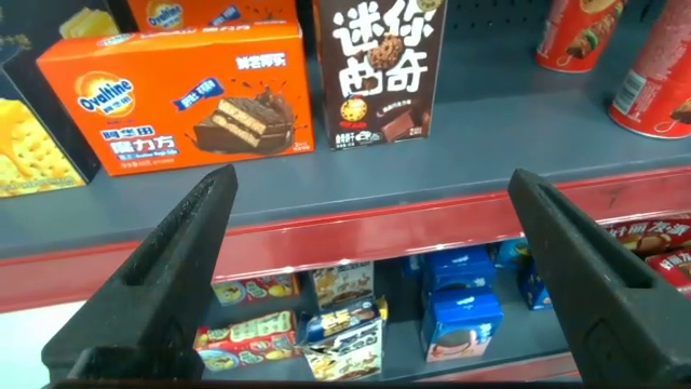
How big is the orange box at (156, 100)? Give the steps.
True size ~ 18.5 cm
Opposite edges: (67, 110), (306, 84)
Size in the image = sqrt((306 - 67)**2 + (110 - 84)**2) = 240 px
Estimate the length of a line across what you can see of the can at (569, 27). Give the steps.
True size ~ 6.7 cm
Opposite edges: (548, 20), (607, 41)
Size in the image = sqrt((607 - 548)**2 + (41 - 20)**2) = 63 px
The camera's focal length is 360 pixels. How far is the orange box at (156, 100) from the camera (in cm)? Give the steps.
Depth = focal length * true size / size in the image = 360 * 18.5 / 240 = 27.8 cm
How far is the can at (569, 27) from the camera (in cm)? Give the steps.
Depth = focal length * true size / size in the image = 360 * 6.7 / 63 = 38.3 cm
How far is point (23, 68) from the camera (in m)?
0.252
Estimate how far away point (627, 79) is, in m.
0.328
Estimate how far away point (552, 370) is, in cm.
66.7
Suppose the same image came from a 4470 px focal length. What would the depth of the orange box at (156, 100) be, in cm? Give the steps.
Depth = focal length * true size / size in the image = 4470 * 18.5 / 240 = 344.6 cm
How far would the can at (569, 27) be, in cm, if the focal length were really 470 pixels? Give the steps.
Depth = focal length * true size / size in the image = 470 * 6.7 / 63 = 50.0 cm
